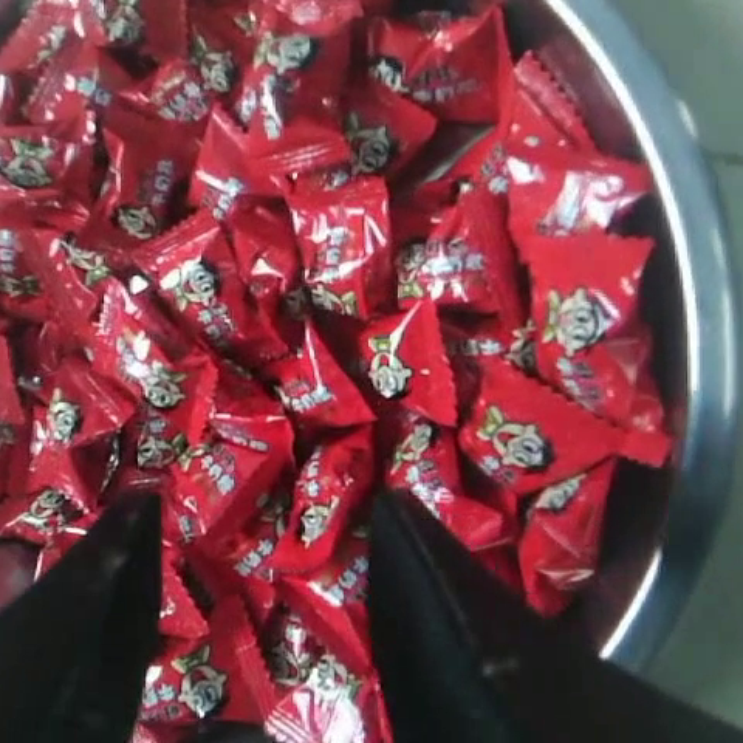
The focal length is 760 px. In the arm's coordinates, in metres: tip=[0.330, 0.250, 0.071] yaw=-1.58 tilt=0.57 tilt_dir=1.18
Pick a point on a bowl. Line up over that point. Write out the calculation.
Bowl: pixel (663, 514)
Where the gripper would land: (418, 437)
Gap right in the picture ≈ 0.053 m
Gap up in the picture ≈ -0.001 m
Picture right, in the arm's axes = (cos(yaw), sin(yaw)) = (cos(-1.58), sin(-1.58)) = (-0.009, -1.000)
Picture up, in the arm's axes = (-sin(yaw), cos(yaw)) = (1.000, -0.009)
Move = gap right × picture right + gap up × picture up = 0.053 × (-0.009, -1.000) + (-0.001) × (1.000, -0.009) = (-0.001, -0.053) m
Goal = tip + move = (0.330, 0.250) + (-0.001, -0.053) = (0.329, 0.197) m
Distance to move = √((-0.001)² + (-0.053)²) = 0.053 m
Lined up already (within 0.02 m)? 0.053 ≥ 0.02, so no
